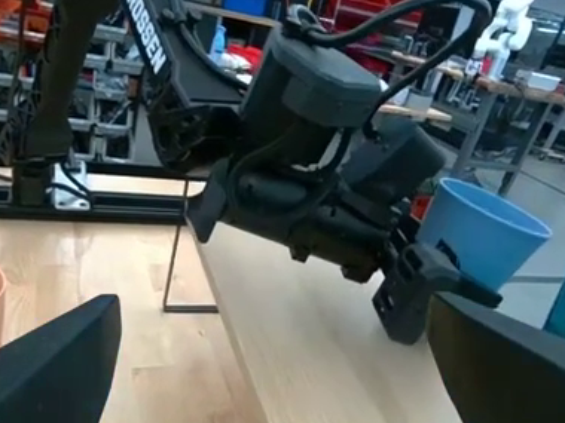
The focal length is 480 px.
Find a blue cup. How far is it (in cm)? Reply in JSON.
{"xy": [486, 233], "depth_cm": 31.8}
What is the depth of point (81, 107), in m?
2.251
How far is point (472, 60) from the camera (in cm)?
331.6
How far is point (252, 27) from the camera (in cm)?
443.0
